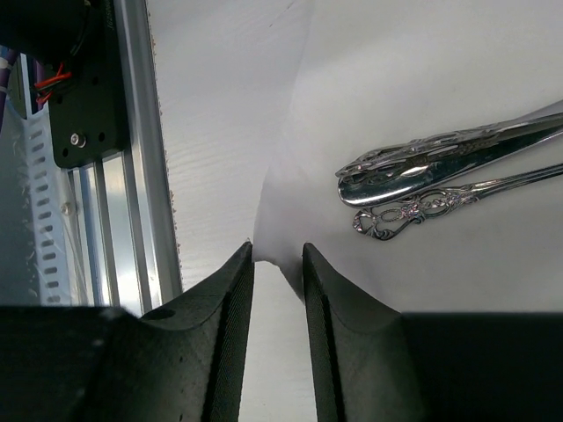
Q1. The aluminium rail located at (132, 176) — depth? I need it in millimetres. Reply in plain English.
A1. From the lens, the aluminium rail located at (132, 176) is about 230 millimeters away.

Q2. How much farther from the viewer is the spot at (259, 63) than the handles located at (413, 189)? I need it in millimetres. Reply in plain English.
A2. How much farther the spot at (259, 63) is than the handles located at (413, 189) from the camera: 39 millimeters.

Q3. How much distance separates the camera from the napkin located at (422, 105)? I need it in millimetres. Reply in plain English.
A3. The napkin located at (422, 105) sits 153 millimeters from the camera.

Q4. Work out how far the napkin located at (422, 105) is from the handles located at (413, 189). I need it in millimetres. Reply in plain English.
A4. The Euclidean distance from the napkin located at (422, 105) to the handles located at (413, 189) measures 38 millimeters.

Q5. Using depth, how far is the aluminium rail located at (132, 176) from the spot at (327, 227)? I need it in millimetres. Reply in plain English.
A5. Taking depth into account, the aluminium rail located at (132, 176) and the spot at (327, 227) are 140 millimeters apart.

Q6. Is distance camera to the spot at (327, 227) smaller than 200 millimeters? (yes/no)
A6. Yes.

